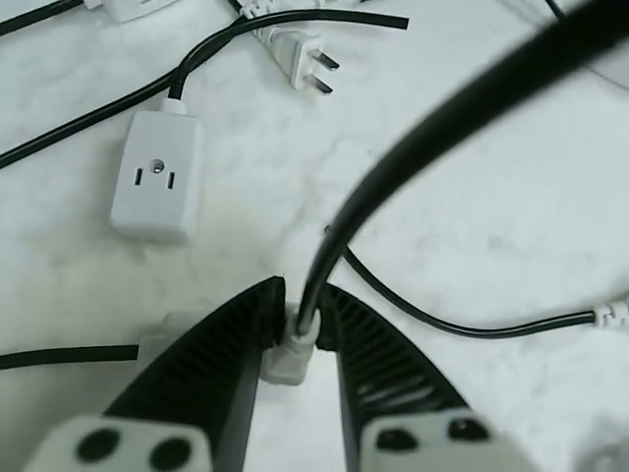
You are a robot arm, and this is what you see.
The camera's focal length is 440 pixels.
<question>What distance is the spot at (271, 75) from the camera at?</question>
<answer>21.7cm from the camera.</answer>
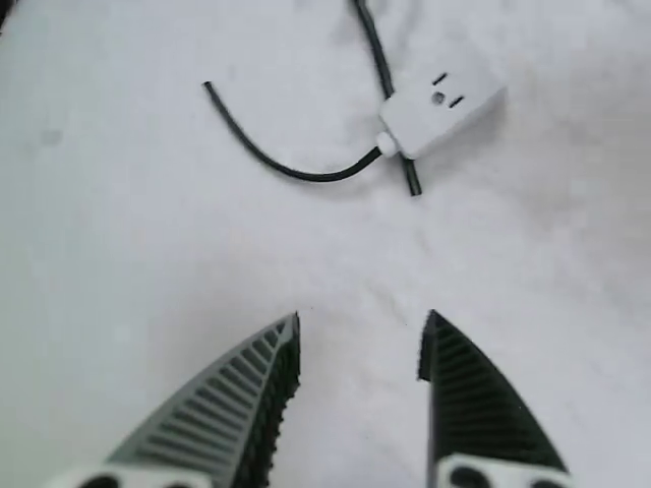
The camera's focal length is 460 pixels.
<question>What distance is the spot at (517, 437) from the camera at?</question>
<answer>8.2cm from the camera.</answer>
